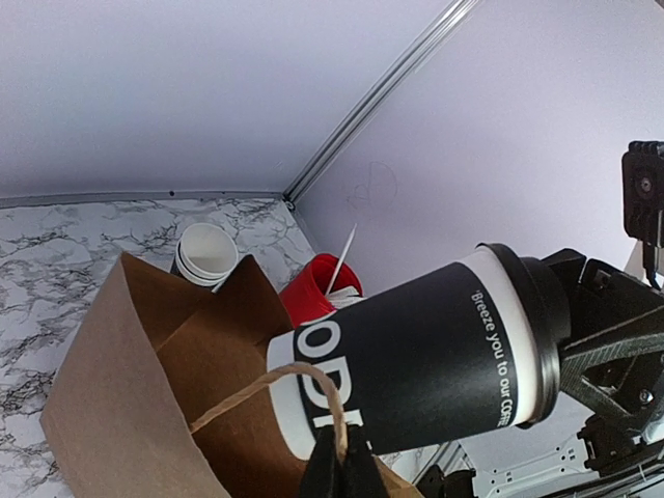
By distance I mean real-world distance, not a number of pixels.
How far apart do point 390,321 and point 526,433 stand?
726mm

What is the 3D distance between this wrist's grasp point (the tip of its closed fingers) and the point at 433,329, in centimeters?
5.2

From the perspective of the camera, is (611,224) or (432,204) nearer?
(611,224)

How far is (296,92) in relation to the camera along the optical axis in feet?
2.07

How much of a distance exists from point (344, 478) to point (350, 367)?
0.06 meters

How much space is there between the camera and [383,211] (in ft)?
2.58

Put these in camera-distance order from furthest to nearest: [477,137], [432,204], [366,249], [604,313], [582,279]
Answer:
[366,249], [432,204], [477,137], [582,279], [604,313]

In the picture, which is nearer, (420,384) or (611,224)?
(420,384)

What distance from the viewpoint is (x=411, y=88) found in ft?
2.32

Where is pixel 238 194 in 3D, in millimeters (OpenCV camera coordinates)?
(-230, -140, 774)

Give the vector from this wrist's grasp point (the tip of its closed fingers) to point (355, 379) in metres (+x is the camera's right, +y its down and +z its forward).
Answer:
(0.005, -0.008, 0.030)

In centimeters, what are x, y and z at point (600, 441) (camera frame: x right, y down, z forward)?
(35.5, 25.2, 33.8)

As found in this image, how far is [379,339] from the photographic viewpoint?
0.417ft

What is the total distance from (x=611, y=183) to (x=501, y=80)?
0.29m

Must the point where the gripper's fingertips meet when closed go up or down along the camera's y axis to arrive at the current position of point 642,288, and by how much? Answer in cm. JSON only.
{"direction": "up", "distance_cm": 3.5}

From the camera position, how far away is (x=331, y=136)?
81.6 centimetres

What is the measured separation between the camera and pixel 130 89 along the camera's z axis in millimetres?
422

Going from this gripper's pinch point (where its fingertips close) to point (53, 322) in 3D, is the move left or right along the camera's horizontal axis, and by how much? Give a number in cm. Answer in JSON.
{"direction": "left", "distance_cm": 38.4}

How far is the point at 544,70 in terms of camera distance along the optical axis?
0.53 m

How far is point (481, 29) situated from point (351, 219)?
535mm

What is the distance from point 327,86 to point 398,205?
0.984ft

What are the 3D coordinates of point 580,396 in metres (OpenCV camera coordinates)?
(0.104, 0.060, 0.117)

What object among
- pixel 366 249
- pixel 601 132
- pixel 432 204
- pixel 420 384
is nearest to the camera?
pixel 420 384

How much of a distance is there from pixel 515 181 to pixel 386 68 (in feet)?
1.21

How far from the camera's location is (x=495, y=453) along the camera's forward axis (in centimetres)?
67.0

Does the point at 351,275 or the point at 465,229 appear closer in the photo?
the point at 351,275

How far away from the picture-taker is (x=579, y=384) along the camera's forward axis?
0.12m
